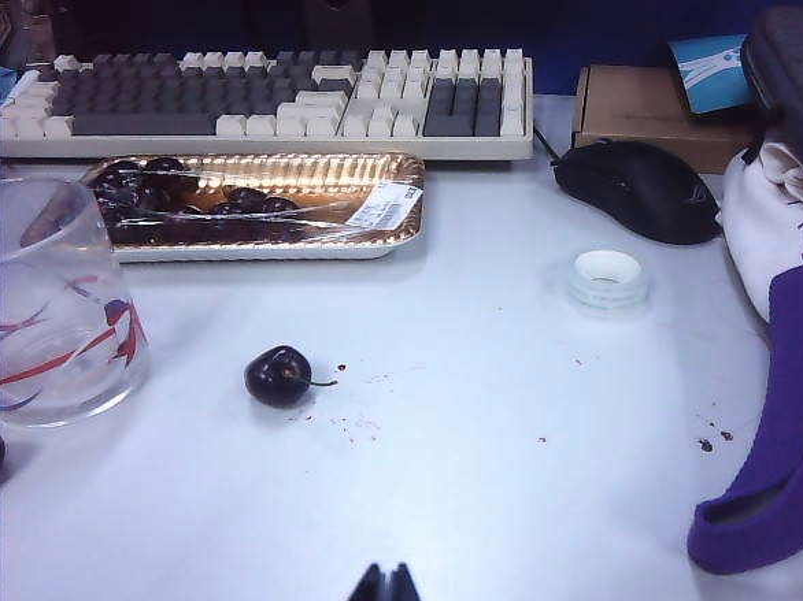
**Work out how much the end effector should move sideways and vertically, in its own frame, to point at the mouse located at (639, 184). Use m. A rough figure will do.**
Move 0.13 m right and 0.05 m down.

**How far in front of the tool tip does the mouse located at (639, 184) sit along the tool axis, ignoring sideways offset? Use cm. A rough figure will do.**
34 cm along the approach axis.

